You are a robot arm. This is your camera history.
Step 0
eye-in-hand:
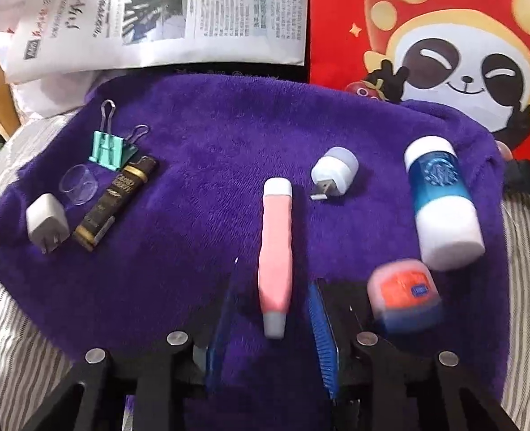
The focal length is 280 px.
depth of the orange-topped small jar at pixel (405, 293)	0.108 m
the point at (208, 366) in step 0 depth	0.069 m
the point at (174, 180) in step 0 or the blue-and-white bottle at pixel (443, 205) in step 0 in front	the blue-and-white bottle at pixel (443, 205) in step 0
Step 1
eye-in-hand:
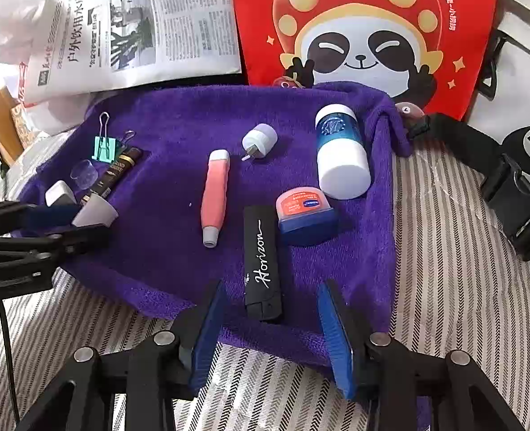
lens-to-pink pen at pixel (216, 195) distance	0.194 m
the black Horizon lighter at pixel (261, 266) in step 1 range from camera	0.158 m
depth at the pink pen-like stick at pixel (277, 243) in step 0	0.136 m
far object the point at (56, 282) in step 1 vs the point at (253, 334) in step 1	the point at (56, 282) in step 1
